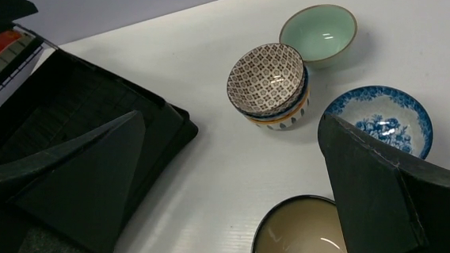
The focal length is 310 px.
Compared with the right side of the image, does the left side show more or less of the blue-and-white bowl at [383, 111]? less
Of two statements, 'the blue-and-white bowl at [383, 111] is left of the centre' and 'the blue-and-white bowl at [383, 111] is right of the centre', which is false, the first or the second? the first
